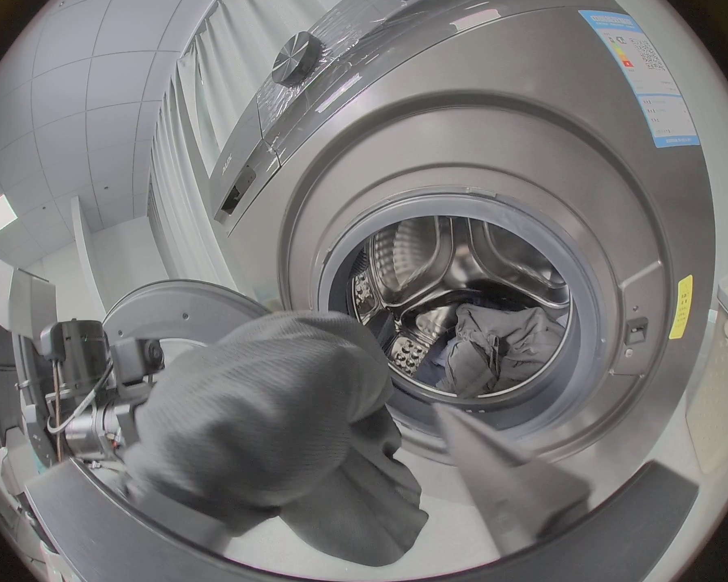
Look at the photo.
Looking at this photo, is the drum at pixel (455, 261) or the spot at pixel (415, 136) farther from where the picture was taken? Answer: The drum at pixel (455, 261).
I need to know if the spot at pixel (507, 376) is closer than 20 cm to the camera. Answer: No.
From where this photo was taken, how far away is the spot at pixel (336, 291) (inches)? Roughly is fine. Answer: 10 in.
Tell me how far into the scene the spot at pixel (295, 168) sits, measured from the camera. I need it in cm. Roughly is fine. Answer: 20 cm.
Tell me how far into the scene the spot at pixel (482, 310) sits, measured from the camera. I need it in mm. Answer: 338 mm.
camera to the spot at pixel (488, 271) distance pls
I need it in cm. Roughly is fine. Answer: 39 cm.
